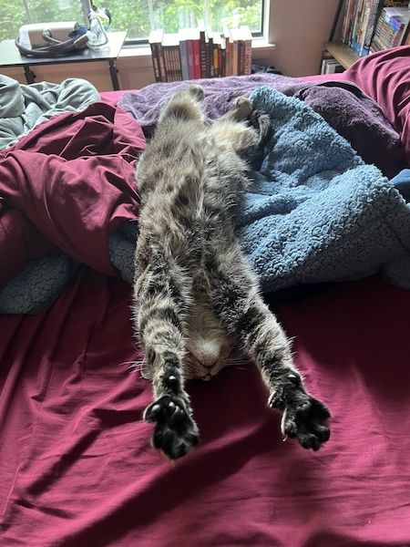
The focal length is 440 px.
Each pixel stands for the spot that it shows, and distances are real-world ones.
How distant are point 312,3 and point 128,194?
6.89 feet

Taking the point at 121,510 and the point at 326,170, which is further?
the point at 326,170

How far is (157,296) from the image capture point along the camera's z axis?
1.06 meters

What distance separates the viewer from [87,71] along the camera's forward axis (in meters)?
2.64

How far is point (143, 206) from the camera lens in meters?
1.23

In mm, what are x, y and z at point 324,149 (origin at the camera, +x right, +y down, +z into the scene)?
(348, -361, 1275)

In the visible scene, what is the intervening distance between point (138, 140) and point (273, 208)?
582mm

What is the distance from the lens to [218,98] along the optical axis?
1.74 m

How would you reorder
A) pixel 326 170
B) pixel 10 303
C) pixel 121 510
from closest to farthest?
pixel 121 510 < pixel 10 303 < pixel 326 170

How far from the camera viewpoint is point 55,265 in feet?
3.77

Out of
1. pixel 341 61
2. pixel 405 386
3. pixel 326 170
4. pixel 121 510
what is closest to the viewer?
pixel 121 510

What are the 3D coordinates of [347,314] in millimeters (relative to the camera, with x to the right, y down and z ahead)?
(338, 98, 1042)

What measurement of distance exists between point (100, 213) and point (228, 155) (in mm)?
490

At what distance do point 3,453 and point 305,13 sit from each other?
2783 millimetres

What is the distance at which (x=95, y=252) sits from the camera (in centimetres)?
110

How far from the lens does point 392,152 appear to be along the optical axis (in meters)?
1.32

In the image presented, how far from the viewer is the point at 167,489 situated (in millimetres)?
775

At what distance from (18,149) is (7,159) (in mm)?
151

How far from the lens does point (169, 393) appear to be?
0.82m

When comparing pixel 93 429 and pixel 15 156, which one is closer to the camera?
pixel 93 429

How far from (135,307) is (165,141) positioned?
0.61 m

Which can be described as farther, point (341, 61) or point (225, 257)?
point (341, 61)

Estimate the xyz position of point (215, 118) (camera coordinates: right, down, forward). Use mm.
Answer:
(40, -595, 1685)
